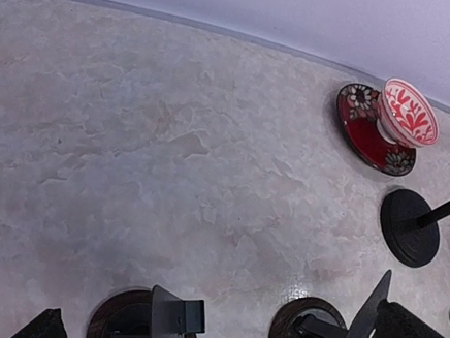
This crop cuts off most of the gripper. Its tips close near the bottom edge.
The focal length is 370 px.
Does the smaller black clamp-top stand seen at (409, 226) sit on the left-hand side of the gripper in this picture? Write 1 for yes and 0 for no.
0
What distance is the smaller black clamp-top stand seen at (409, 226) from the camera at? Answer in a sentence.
It's about 0.432 m away.
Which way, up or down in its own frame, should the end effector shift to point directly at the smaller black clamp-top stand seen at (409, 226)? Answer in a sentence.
It's down.
